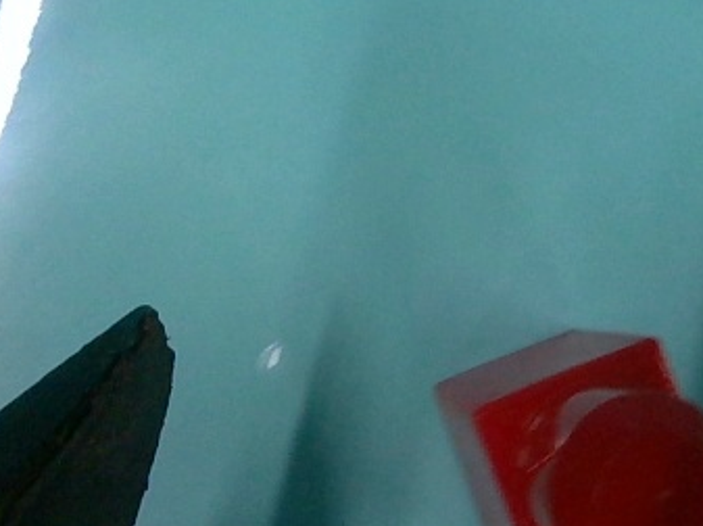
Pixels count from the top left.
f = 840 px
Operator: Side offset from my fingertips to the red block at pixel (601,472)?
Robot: right 10 mm
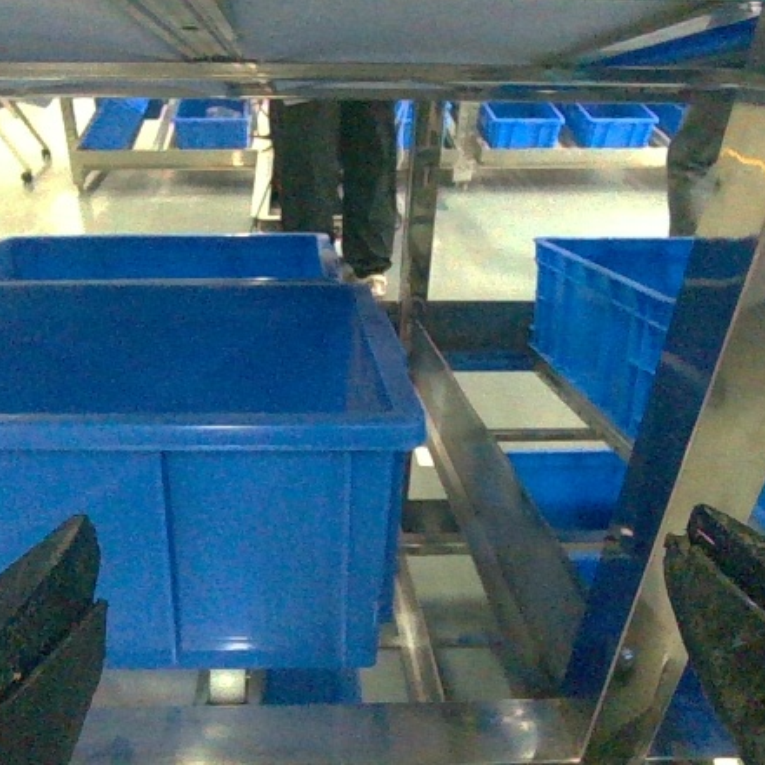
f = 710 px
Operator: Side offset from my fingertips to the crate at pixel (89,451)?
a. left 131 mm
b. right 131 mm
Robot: a. left 131 mm
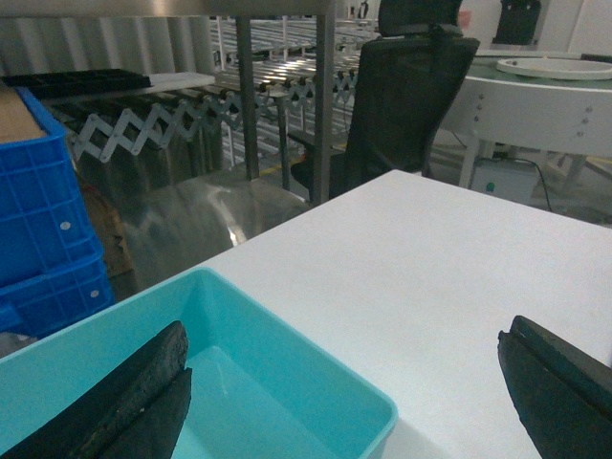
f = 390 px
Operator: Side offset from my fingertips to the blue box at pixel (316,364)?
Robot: left 8 mm
